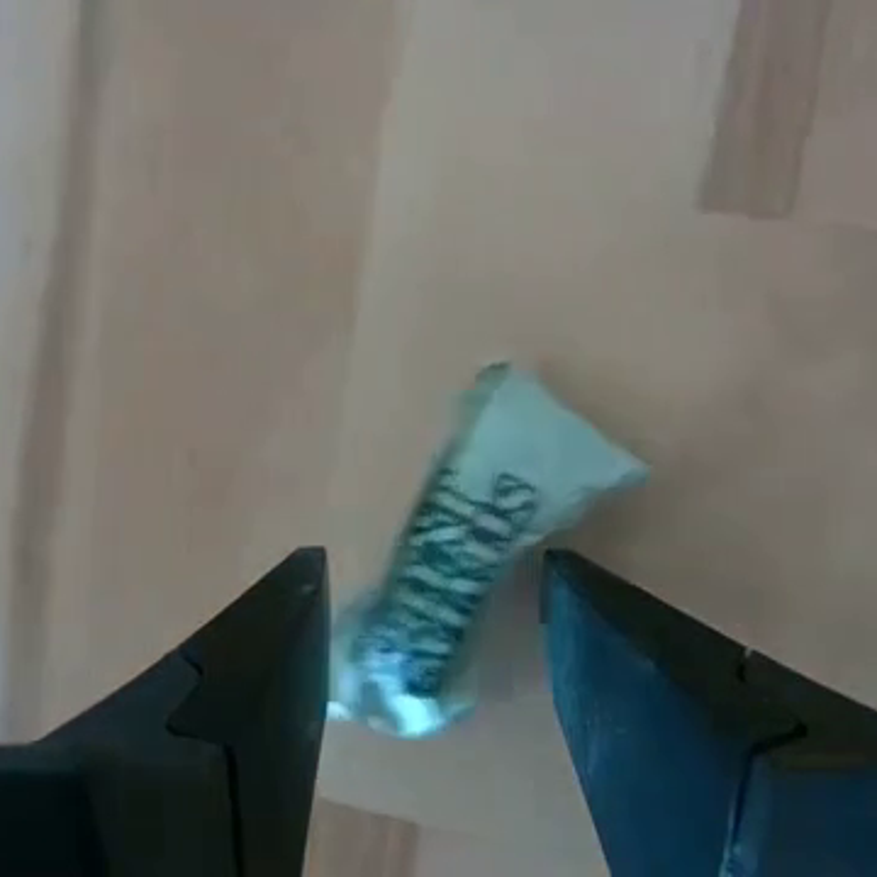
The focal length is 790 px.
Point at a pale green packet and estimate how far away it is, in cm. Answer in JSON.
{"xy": [529, 464], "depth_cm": 10.5}
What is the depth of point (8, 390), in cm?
12.7
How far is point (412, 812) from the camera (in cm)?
12.0
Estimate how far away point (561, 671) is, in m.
0.10
